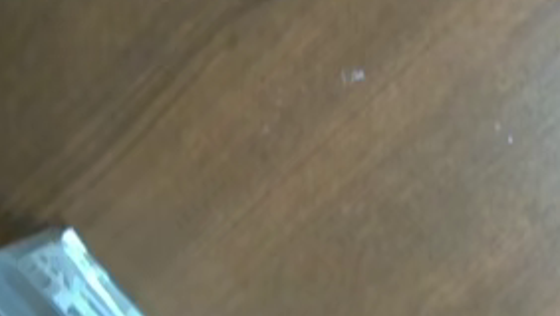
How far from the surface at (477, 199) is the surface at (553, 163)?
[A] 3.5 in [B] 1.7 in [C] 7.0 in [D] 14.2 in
B
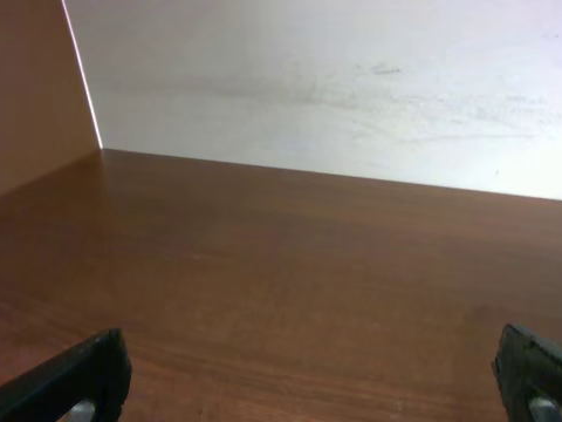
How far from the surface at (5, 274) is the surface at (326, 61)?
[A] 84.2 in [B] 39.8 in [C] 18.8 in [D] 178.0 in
C
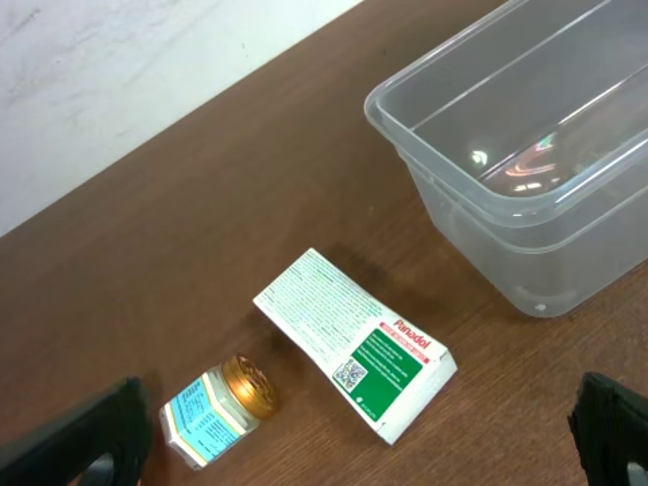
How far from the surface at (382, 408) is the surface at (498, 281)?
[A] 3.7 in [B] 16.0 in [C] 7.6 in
A
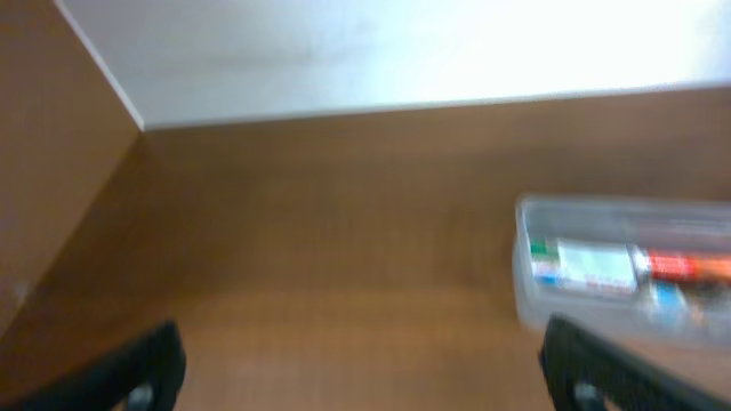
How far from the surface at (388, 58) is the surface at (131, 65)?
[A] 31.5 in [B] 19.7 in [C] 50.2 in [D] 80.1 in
B
